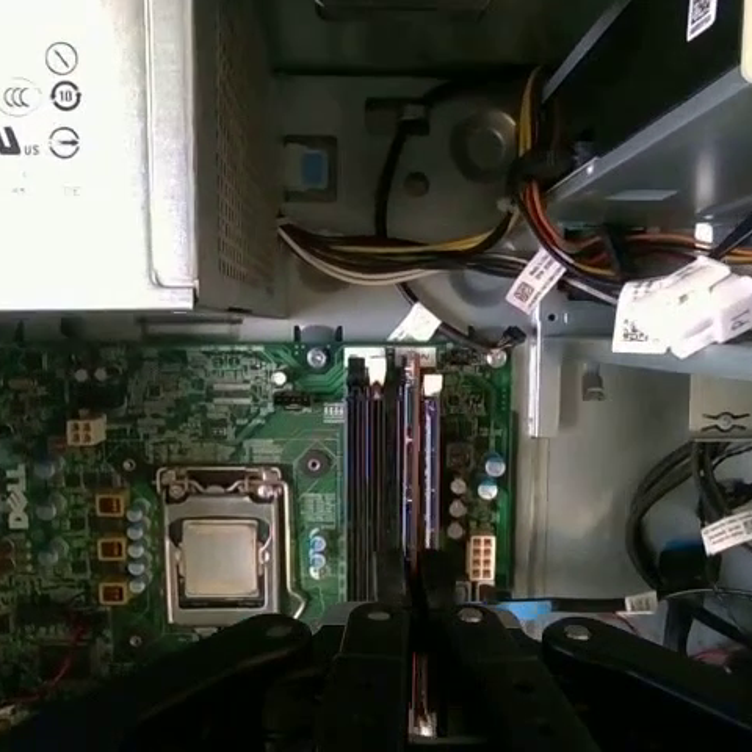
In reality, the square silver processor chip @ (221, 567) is 0.030 m wide.
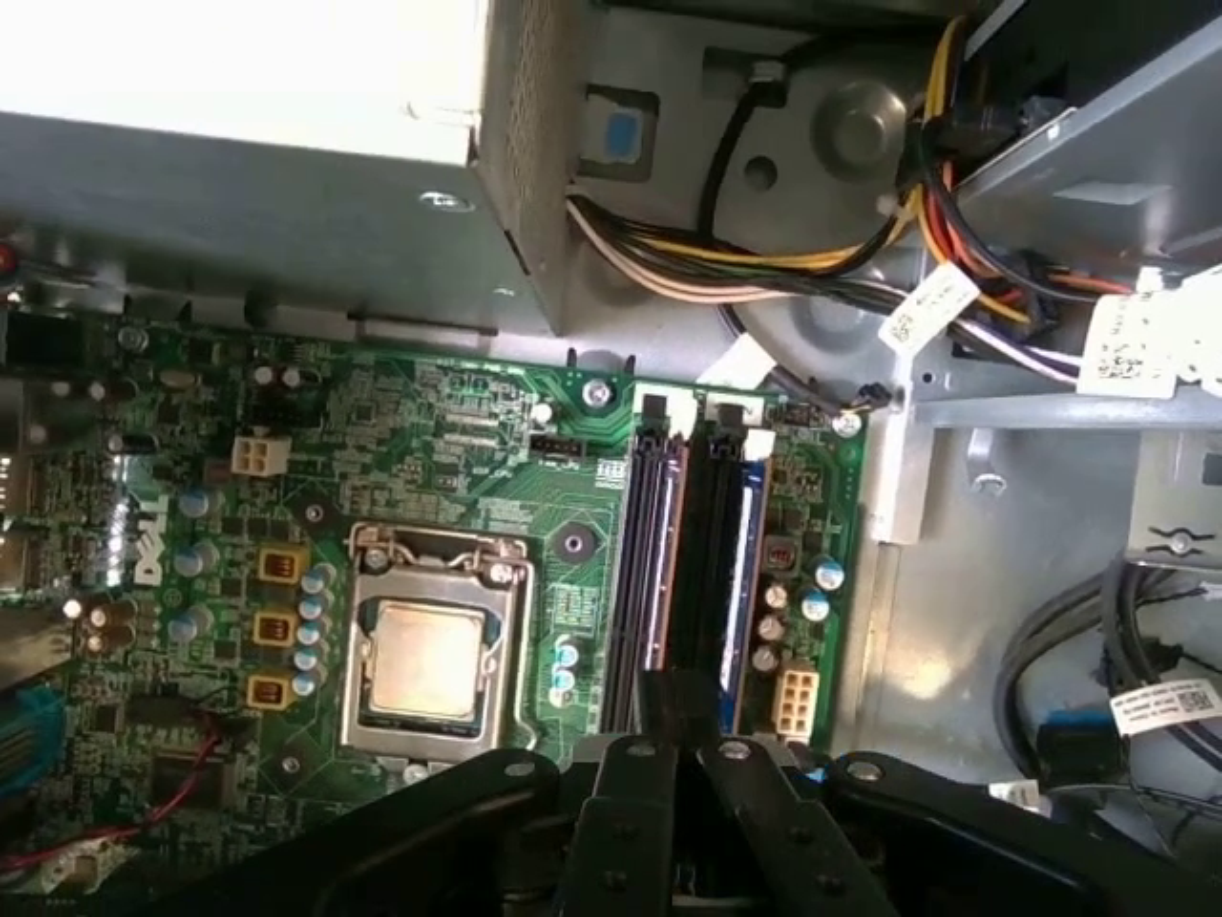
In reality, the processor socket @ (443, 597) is 0.047 m wide.
